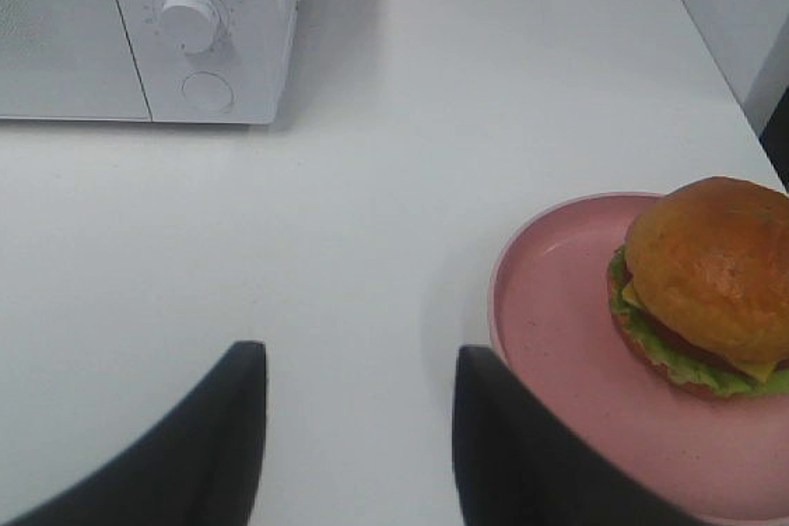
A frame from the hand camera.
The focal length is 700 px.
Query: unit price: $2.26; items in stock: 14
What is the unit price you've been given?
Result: $2.26
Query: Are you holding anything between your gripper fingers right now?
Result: No, nothing is held.
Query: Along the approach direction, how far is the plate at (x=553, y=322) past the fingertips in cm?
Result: 26.1
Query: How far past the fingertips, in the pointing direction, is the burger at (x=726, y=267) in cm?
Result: 19.9
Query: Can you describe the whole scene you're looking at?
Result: I see a white surface with a round dish on the right holding a burger with lettuce and cheese. At the upper left is part of a pale grey appliance with a round knob. My two dark gripper fingers show at the bottom of the view.
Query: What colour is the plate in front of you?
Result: The plate is pink.
